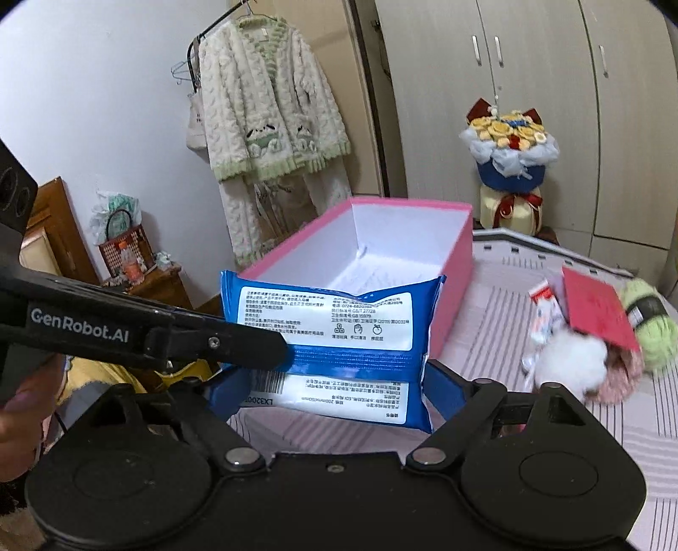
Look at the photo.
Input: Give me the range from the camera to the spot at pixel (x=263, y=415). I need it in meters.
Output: 0.312 m
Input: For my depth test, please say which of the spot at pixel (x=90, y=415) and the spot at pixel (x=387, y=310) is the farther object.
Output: the spot at pixel (x=387, y=310)
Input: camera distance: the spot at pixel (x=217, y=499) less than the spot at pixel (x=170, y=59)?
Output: yes
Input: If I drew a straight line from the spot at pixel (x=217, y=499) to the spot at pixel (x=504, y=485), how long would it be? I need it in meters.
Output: 0.050 m
